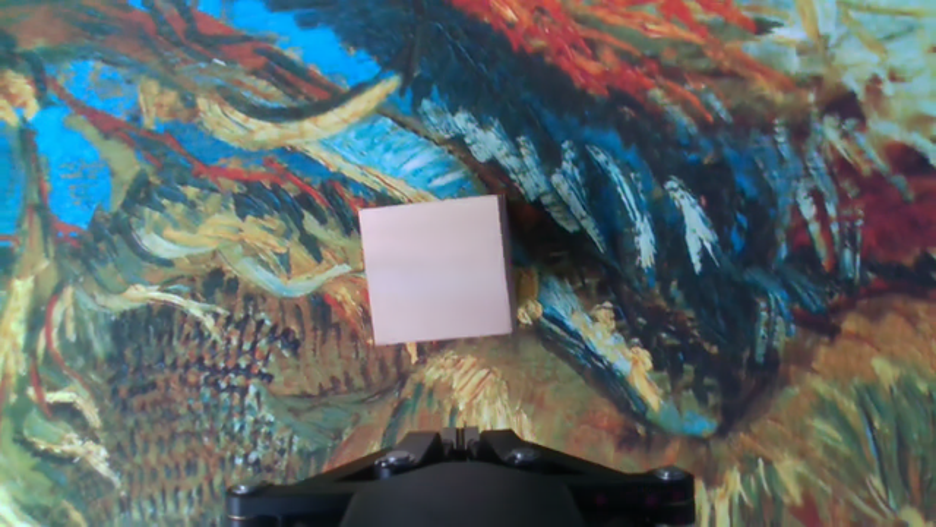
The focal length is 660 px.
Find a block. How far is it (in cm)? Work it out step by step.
Pixel: (436, 271)
Opposite edges: (366, 278), (509, 263)
Span in pixels = √((509 - 366)² + (278 - 263)²) = 144 px
Real span ≈ 6.1 cm
Depth = focal length × real span / span in pixels = 660 × 6.1 / 144 = 28.0 cm
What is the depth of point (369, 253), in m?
0.279
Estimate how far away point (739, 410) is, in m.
0.323
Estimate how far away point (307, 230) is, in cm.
33.7
